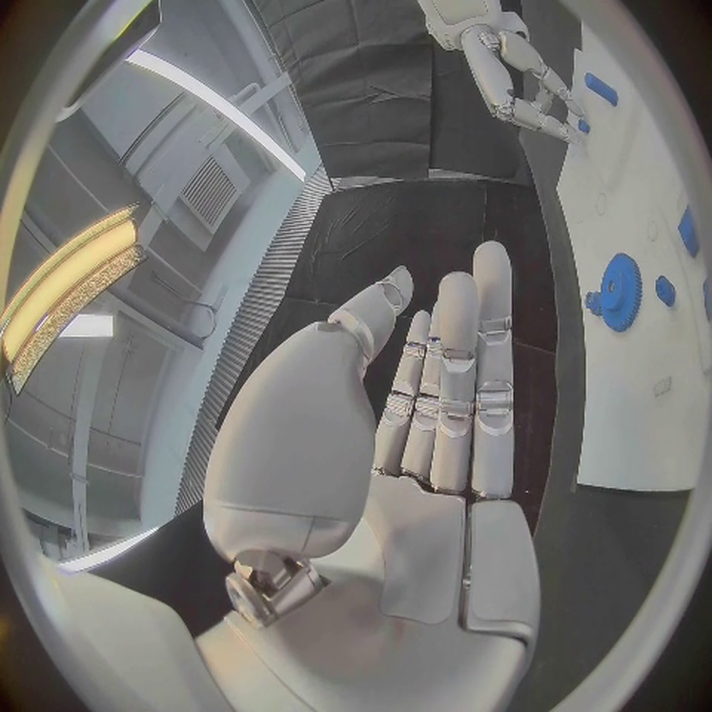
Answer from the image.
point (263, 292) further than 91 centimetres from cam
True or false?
true
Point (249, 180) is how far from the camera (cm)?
It's about 203.8 centimetres away.
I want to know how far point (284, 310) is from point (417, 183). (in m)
That's roughly 1.034 metres.
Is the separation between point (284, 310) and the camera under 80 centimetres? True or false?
false
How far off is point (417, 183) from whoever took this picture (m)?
It's roughly 1.016 metres from the lens.
